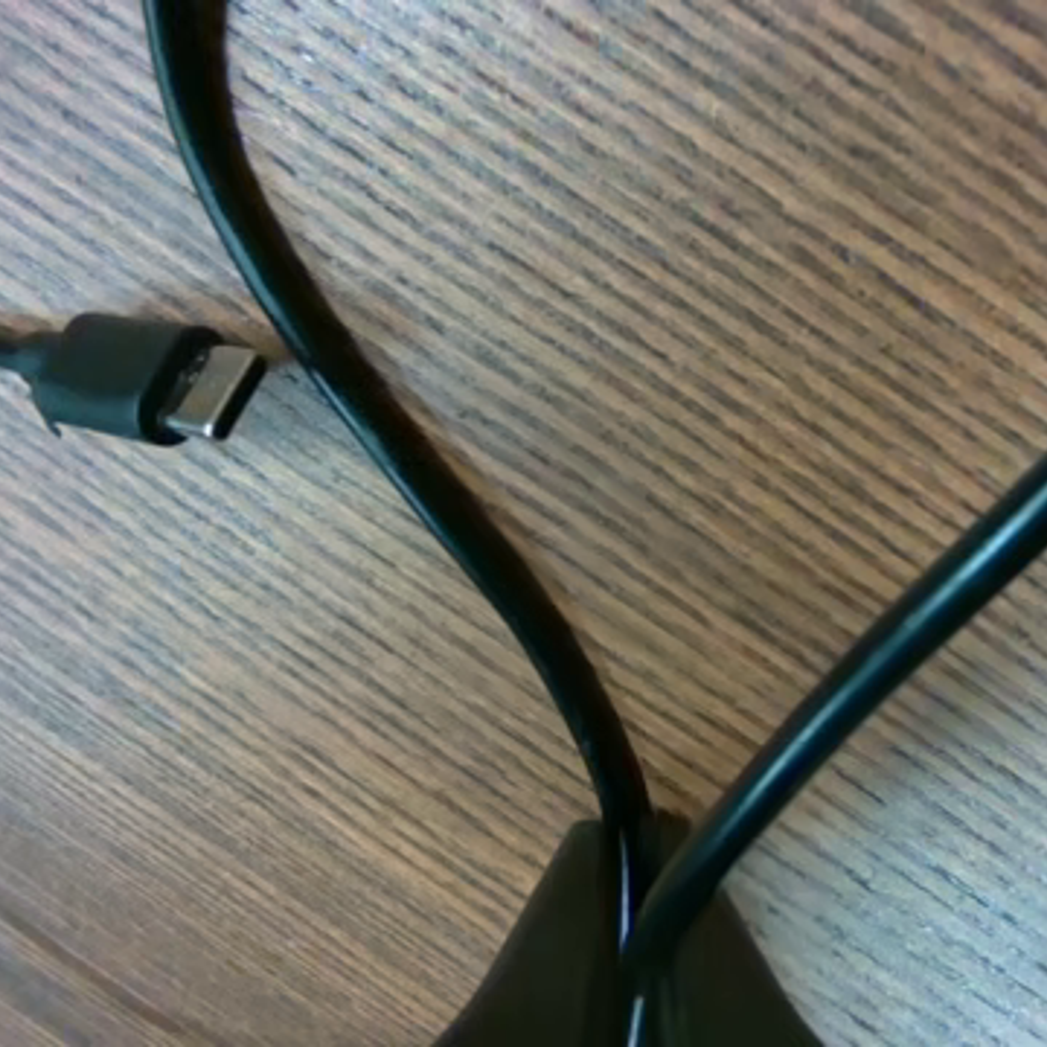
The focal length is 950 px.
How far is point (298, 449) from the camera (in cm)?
8.8
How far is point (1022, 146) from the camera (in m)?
0.062
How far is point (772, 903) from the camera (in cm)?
9.5
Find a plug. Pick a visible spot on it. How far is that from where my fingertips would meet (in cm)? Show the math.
Where the fingertips would meet: at (634, 867), depth: about 9.5 cm
Plug: at (138, 379), depth: about 7.8 cm
Ahead = object depth - fingertip depth = 7.8 - 9.5 = -1.7 cm
Right of the fingertips: about -4.1 cm
Down from the fingertips: about -4.7 cm
Distance = sqrt(ahead^2 + right^2 + down^2) = sqrt((-1.7)^2 + (-4.1)^2 + (-4.7)^2) = 6.5 cm
